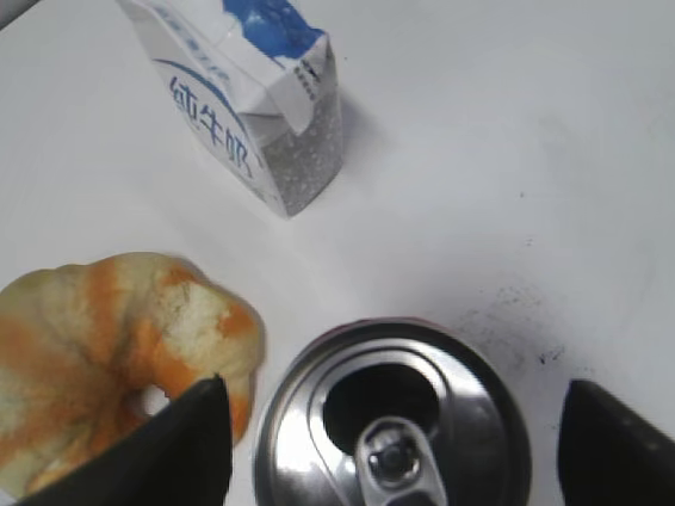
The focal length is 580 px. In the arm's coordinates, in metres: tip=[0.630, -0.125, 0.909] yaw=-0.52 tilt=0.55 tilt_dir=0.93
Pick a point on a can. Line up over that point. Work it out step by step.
Can: at (392, 460)
Spot straight below the gripper: (395, 428)
Error right in the image ~ -0.002 m
Error up in the image ~ -0.005 m
Image right, in the arm's axes = (cos(yaw), sin(yaw)) = (cos(-0.52), sin(-0.52)) = (0.868, -0.497)
Image up, in the arm's axes = (-sin(yaw), cos(yaw)) = (0.497, 0.868)
Move = error right * image right + error up * image up = -0.002 * (0.868, -0.497) + (-0.005) * (0.497, 0.868) = (-0.004, -0.003) m
New position = tip + move = (0.630, -0.125) + (-0.004, -0.003) = (0.626, -0.128) m
Distance to move = sqrt((-0.004)**2 + (-0.003)**2) = 0.005 m
Lined up before the move (within 0.02 m)? 0.005 < 0.02, so yes
